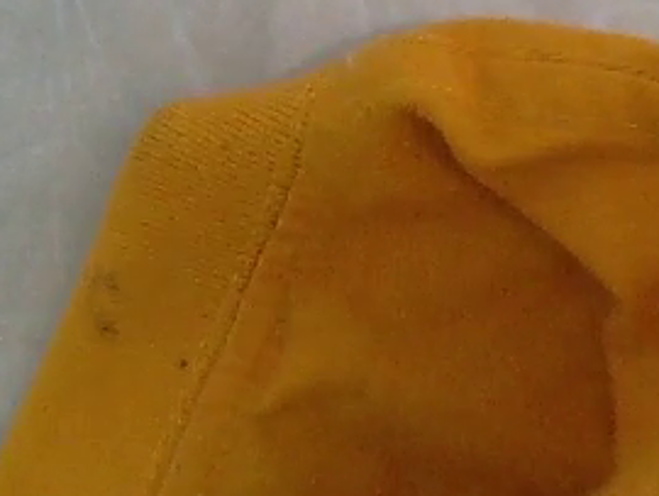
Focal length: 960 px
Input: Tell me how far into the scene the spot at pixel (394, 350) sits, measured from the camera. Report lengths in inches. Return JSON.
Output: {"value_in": 5.0}
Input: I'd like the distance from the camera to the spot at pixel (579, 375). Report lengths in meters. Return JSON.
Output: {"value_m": 0.131}
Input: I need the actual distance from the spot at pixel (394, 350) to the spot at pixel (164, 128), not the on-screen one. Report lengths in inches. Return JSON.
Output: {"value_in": 1.6}
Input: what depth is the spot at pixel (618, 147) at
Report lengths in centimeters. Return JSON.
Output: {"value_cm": 11.5}
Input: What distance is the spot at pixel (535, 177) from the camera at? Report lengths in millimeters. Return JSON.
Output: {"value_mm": 119}
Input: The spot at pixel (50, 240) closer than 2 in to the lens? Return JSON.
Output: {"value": false}
